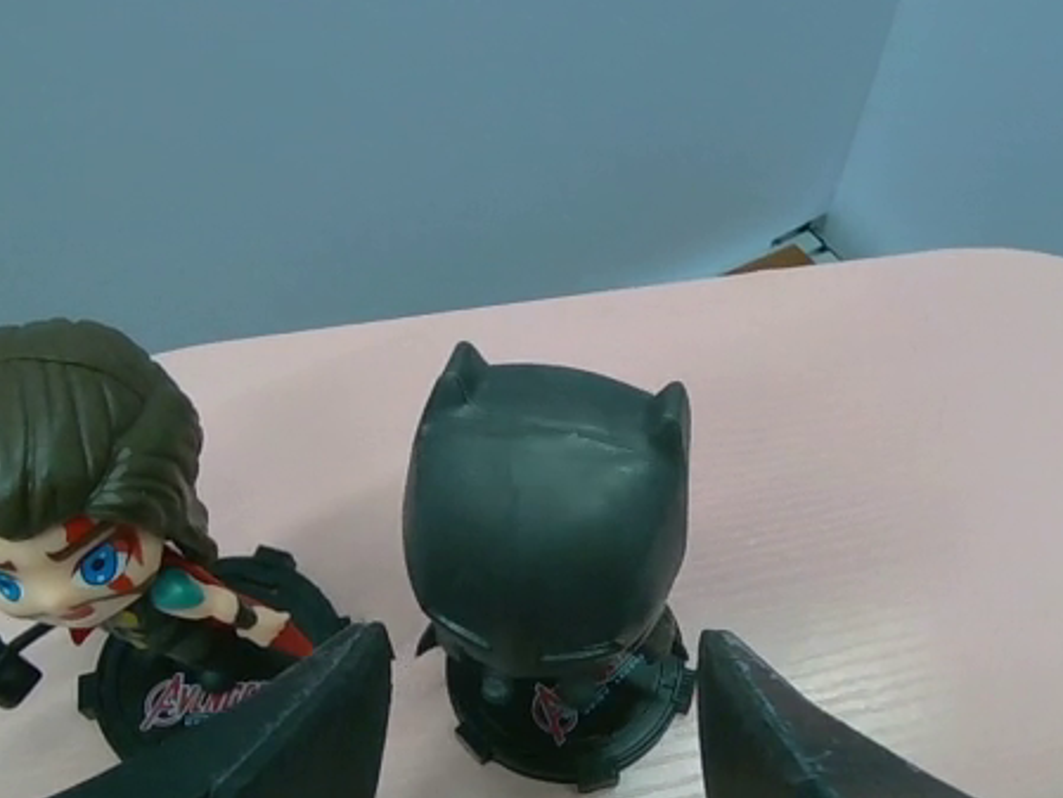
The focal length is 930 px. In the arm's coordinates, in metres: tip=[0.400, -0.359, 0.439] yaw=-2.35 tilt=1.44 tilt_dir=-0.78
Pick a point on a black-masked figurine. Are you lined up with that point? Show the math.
Black-masked figurine: at (545, 533)
Where the gripper would land if lowered straight down: (541, 645)
Gap right in the picture ~ 0.000 m
Gap up in the picture ~ 0.001 m
Picture right, in the arm's axes = (cos(yaw), sin(yaw)) = (cos(-2.35), sin(-2.35)) = (-0.703, -0.711)
Picture up, in the arm's axes = (-sin(yaw), cos(yaw)) = (0.711, -0.703)
Move = gap right * picture right + gap up * picture up = 0.000 * (-0.703, -0.711) + 0.001 * (0.711, -0.703) = (0.001, -0.001) m
Target = tip + move = (0.400, -0.359) + (0.001, -0.001) = (0.401, -0.360) m
Distance to move = sqrt(0.001**2 + (-0.001)**2) = 0.001 m
Lined up (within 0.02 m)? 0.001 < 0.02, so yes
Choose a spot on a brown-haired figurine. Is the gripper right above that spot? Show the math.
Brown-haired figurine: at (60, 486)
Where the gripper would land if lowered straight down: (541, 645)
Gap right in the picture ~ -0.069 m
Gap up in the picture ~ 0.011 m
Picture right, in the arm's axes = (cos(yaw), sin(yaw)) = (cos(-2.35), sin(-2.35)) = (-0.703, -0.711)
Picture up, in the arm's axes = (-sin(yaw), cos(yaw)) = (0.711, -0.703)
Move = gap right * picture right + gap up * picture up = -0.069 * (-0.703, -0.711) + 0.011 * (0.711, -0.703) = (0.056, 0.041) m
Target = tip + move = (0.400, -0.359) + (0.056, 0.041) = (0.456, -0.318) m
Distance to move = sqrt(0.056**2 + 0.041**2) = 0.069 m
Lined up (within 0.02 m)? 0.069 >= 0.02, so no
